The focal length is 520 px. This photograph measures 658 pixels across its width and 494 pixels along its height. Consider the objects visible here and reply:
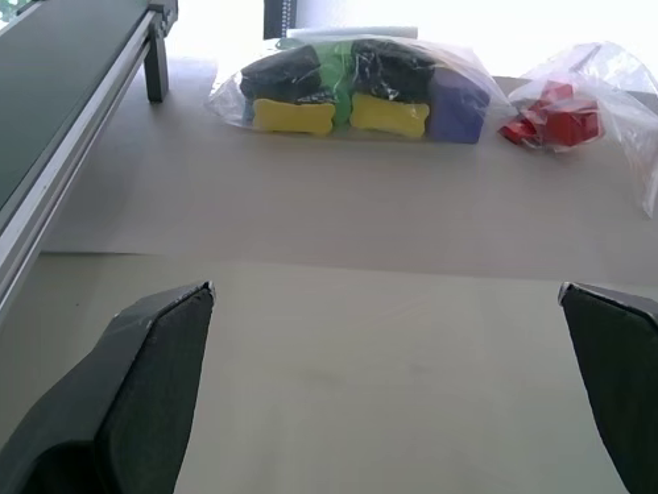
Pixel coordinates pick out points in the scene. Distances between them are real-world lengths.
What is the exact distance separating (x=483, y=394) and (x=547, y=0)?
0.72 m

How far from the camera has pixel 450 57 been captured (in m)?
0.46

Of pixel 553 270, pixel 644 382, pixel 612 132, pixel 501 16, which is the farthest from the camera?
pixel 501 16

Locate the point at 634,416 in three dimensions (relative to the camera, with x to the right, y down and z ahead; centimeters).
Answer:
(4.7, 2.6, 7.6)

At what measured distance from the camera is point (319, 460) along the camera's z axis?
210 mm

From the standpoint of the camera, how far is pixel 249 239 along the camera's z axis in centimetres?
33.0

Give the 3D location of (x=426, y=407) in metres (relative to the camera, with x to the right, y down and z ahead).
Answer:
(0.045, 0.075, 0.237)

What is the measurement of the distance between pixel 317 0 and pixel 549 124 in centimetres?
45.3

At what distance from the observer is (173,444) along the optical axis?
0.08m

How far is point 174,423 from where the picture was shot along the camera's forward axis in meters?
0.08

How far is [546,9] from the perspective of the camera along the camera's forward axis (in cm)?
76.9

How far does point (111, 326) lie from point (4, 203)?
0.17 m

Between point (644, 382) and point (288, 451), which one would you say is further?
point (288, 451)

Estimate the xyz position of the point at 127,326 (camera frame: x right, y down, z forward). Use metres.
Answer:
(-0.030, 0.012, 0.077)

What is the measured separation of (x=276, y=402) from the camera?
231 mm

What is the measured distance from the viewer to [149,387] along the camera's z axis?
0.07 meters

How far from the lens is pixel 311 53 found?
44.4cm

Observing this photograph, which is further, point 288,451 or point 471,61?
point 471,61

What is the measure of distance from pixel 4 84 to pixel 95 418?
1.005 feet

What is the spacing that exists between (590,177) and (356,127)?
21.1cm

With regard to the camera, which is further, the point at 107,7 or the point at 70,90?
the point at 107,7

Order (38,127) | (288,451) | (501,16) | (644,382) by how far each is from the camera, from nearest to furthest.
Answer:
(644,382) < (288,451) < (38,127) < (501,16)

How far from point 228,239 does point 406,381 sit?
0.15 meters
